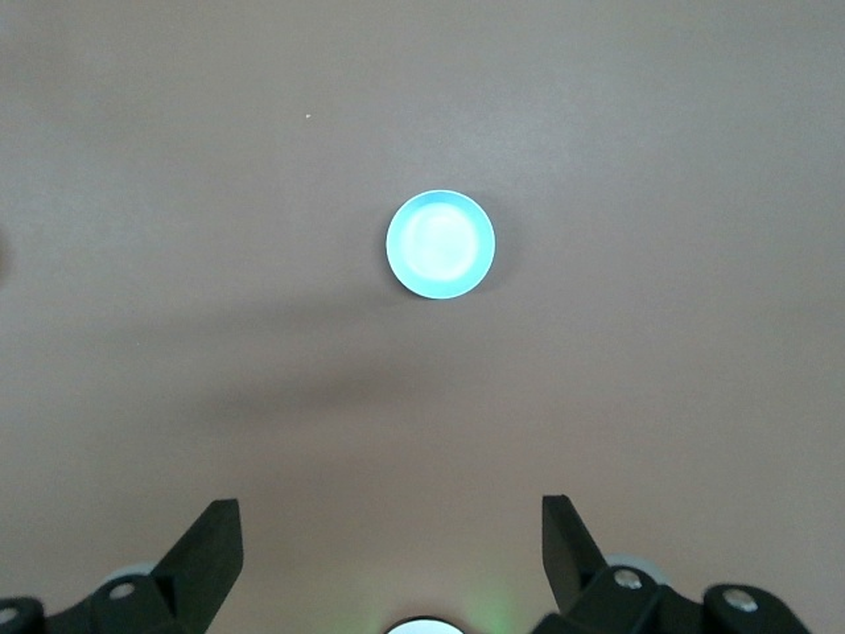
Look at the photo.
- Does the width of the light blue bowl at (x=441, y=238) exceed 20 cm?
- no
